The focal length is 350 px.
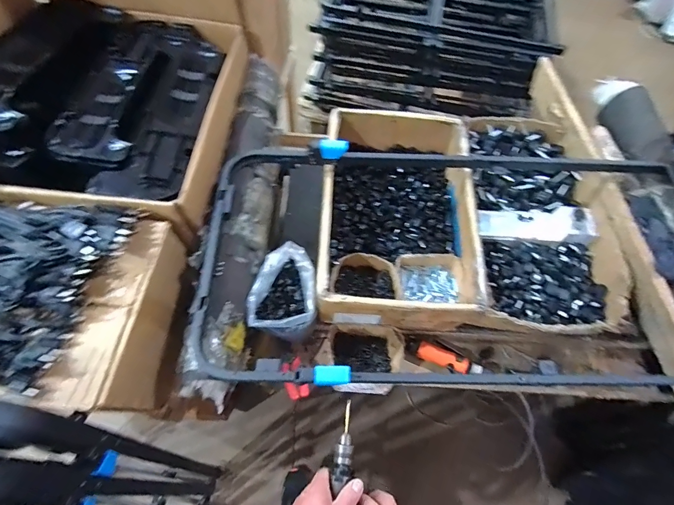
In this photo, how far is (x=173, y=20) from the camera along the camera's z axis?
94.4 centimetres

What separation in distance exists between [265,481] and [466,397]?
2.643ft

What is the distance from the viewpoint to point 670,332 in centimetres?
73.4

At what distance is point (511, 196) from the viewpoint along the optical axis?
93.9 centimetres

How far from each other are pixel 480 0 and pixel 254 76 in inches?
60.37

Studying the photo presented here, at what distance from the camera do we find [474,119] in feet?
3.293

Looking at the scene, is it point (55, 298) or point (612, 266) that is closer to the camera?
point (55, 298)

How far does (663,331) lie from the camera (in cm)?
75.5

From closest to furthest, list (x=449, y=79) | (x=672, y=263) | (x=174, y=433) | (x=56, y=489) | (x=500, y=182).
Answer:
1. (x=56, y=489)
2. (x=672, y=263)
3. (x=500, y=182)
4. (x=174, y=433)
5. (x=449, y=79)

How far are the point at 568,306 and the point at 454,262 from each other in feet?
0.898

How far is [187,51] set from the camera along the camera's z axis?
0.855 metres

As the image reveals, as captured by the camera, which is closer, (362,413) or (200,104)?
(200,104)

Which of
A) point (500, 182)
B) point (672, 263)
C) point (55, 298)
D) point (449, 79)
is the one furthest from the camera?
point (449, 79)

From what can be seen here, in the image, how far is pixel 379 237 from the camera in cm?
93.5

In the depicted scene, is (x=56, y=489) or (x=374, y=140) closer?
(x=56, y=489)

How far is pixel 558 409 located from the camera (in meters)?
1.401

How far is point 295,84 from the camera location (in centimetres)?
182.2

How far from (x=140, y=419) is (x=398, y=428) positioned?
0.976 m

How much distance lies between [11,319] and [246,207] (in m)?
0.449

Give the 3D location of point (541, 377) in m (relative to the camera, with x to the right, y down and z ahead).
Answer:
(0.347, 0.213, 0.589)

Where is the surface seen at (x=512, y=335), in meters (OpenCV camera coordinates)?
(0.434, 0.205, 0.856)

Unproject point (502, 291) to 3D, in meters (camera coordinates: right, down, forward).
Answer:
(0.388, 0.091, 0.810)

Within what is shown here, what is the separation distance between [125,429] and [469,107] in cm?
210.4
